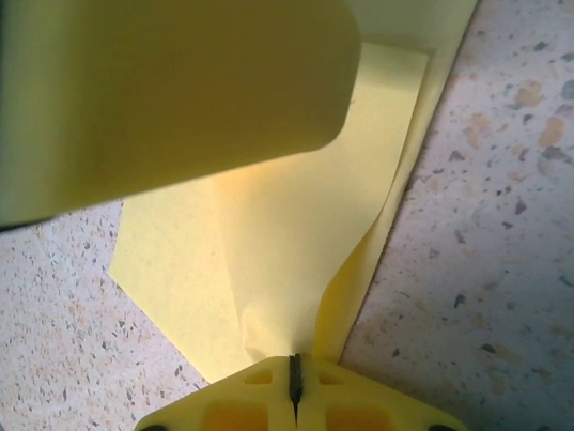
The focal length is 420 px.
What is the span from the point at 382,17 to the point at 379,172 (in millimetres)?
31

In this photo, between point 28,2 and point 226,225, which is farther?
point 226,225

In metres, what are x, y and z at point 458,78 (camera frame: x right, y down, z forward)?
(0.030, -0.024, 0.073)

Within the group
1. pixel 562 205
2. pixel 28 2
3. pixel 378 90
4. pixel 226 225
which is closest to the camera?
pixel 28 2

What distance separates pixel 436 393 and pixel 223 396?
3.9cm

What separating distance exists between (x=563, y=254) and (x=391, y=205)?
0.030m

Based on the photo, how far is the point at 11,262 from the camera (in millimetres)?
230

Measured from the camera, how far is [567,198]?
0.063 m

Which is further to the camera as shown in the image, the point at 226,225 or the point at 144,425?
the point at 226,225

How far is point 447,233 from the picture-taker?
0.245ft

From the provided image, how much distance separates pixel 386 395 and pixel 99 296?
0.128 m

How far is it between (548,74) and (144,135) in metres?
0.062

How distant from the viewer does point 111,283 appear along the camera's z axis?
156mm

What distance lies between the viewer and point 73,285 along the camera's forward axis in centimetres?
17.8

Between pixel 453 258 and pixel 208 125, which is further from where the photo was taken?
pixel 453 258

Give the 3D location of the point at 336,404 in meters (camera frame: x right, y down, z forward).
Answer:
(0.008, 0.032, 0.070)

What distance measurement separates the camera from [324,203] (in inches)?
3.56

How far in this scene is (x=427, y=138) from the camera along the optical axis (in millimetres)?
77

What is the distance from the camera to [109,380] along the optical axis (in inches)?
6.22

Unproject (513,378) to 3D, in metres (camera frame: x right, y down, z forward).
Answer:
(0.037, 0.027, 0.068)

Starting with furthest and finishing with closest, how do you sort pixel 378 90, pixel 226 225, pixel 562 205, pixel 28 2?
pixel 226 225, pixel 378 90, pixel 562 205, pixel 28 2

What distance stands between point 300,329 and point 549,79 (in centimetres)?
6.8

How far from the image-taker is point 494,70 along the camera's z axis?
6.9cm
